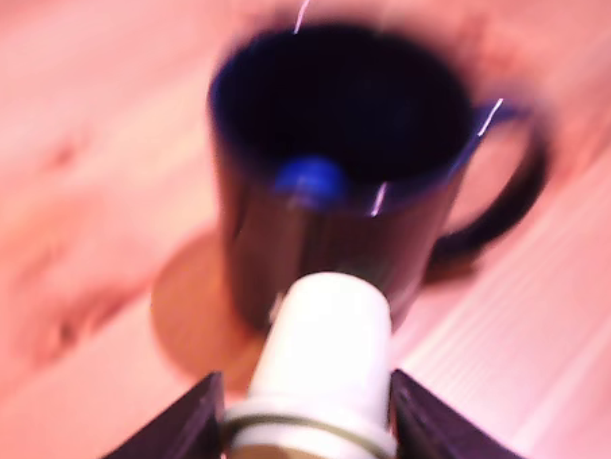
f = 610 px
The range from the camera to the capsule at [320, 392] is 0.098m.
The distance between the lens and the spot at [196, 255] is 0.265m.
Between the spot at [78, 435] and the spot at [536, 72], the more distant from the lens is the spot at [536, 72].
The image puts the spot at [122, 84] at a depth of 0.326m.
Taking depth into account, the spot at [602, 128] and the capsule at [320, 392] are 0.284m apart.
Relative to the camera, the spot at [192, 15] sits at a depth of 0.365m.
